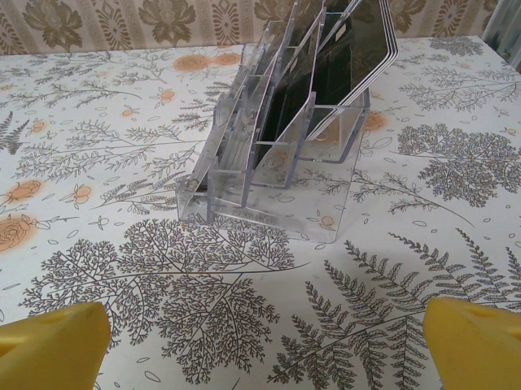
The gap between the jaw tips and the credit cards seen at (x=356, y=49) is about 12.9 cm.
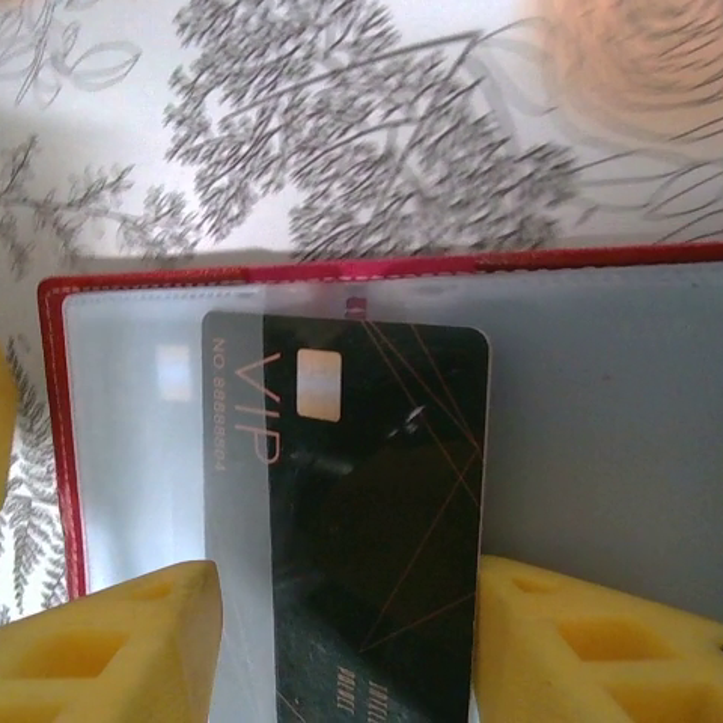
The gap between the jaw tips and the red card holder seen at (x=646, y=422) is about 5.2 cm.
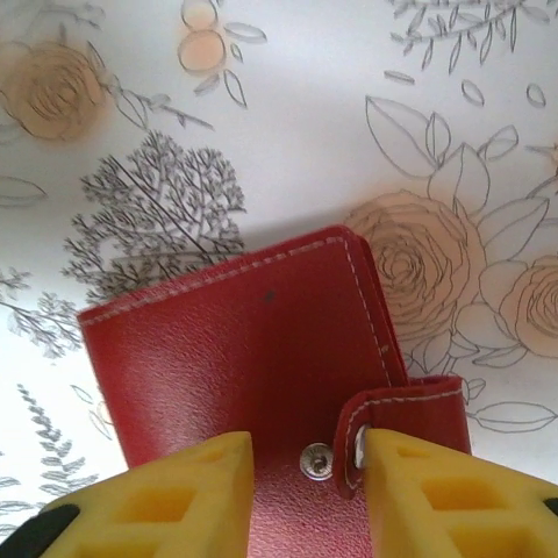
The gap between the jaw tips and the bare metal snap stud seen at (x=317, y=463) is about 0.8 cm.
